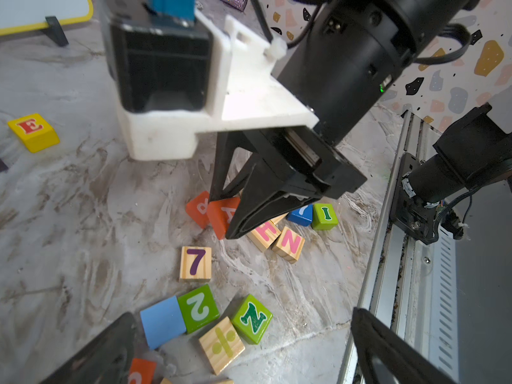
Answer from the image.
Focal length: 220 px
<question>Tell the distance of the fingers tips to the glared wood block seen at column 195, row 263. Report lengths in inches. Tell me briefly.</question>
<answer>roughly 4.9 in</answer>
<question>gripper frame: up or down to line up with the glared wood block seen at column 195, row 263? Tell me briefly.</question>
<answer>Move the gripper down.</answer>
